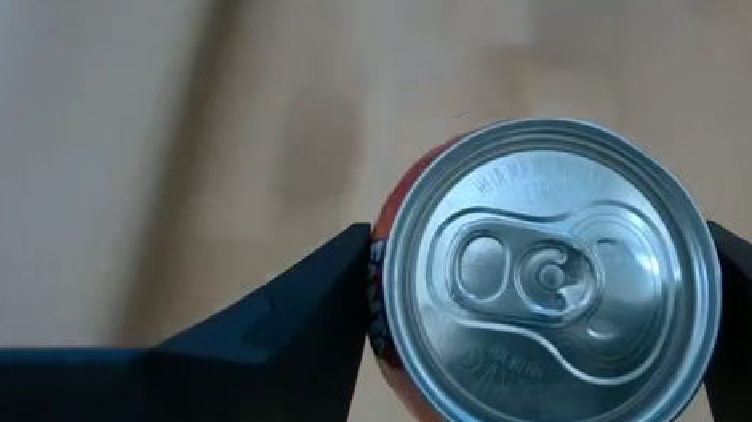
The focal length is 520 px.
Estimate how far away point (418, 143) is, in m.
0.29
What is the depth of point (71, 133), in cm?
25.6
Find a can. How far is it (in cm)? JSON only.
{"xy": [546, 291], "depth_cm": 8.3}
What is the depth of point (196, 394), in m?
0.05
